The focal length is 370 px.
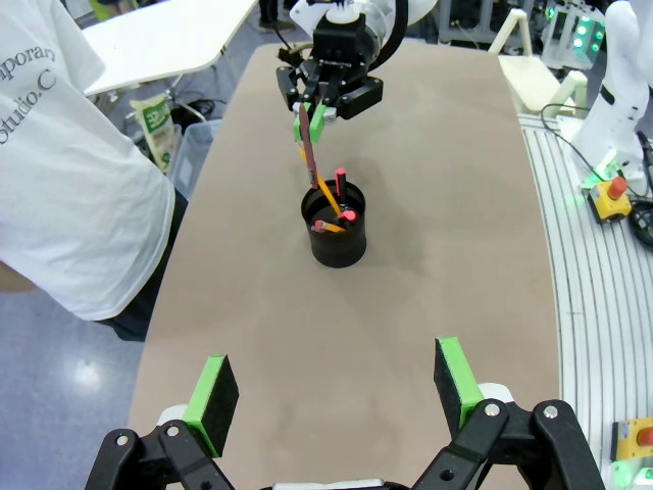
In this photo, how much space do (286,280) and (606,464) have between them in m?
0.66

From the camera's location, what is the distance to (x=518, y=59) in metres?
1.05

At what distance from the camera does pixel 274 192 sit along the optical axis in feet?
1.99

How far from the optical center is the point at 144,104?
155.2 centimetres

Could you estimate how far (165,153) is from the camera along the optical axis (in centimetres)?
176.6

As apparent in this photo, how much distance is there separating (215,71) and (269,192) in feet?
7.34

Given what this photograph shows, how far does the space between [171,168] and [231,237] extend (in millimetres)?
1369

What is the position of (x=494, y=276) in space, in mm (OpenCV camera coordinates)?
(241, 34, 502)

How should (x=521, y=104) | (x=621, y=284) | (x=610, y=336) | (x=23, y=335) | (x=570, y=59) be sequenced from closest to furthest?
(x=610, y=336), (x=621, y=284), (x=521, y=104), (x=23, y=335), (x=570, y=59)

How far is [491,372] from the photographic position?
1.444 ft

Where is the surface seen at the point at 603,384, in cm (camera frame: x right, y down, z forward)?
(50.6, 24.2, 51.6)

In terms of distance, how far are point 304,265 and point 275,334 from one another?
109mm

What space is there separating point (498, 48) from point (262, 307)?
1.15 metres

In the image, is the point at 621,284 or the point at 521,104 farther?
the point at 521,104

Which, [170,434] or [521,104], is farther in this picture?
[521,104]

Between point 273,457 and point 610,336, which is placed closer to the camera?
point 273,457

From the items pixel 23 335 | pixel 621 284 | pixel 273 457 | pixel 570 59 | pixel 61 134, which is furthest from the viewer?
pixel 570 59

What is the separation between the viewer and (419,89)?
0.70m

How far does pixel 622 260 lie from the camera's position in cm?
61.9

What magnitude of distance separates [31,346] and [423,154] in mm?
2165

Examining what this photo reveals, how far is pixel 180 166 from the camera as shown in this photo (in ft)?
5.82

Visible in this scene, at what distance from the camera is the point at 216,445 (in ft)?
0.36

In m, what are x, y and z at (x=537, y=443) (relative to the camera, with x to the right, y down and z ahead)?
(0.058, 0.053, 0.082)
